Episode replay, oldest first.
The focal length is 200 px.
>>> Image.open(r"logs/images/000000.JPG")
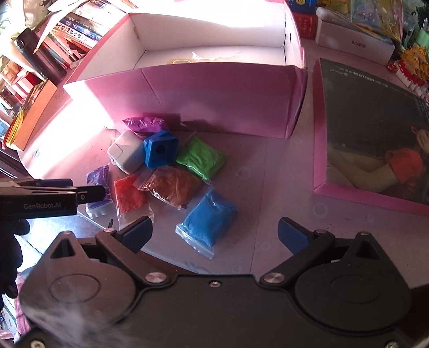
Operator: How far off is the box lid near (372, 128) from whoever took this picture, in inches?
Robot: 7.3 inches
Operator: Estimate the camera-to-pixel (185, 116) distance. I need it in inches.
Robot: 8.8 inches
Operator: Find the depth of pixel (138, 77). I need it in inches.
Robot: 6.7 inches
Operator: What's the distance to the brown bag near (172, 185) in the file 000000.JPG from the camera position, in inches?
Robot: 8.5 inches
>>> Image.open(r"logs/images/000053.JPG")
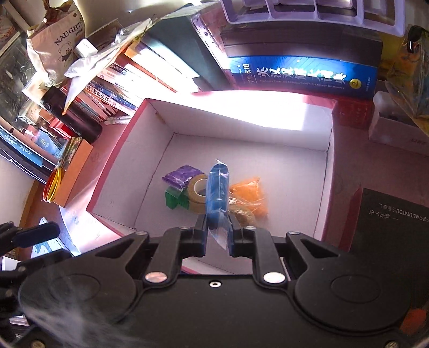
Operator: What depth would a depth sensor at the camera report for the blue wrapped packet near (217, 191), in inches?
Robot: 5.3 inches
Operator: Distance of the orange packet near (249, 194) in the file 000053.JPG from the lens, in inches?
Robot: 10.2 inches
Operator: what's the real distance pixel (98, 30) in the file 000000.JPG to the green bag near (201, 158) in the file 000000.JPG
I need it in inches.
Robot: 17.3 inches
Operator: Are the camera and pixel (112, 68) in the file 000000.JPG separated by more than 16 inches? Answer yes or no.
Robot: no
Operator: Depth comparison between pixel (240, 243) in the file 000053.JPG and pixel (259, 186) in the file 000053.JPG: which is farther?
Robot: pixel (259, 186) in the file 000053.JPG
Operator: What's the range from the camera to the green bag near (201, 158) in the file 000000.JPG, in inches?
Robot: 8.7 inches
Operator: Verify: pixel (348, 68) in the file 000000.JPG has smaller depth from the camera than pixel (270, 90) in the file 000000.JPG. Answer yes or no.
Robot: no
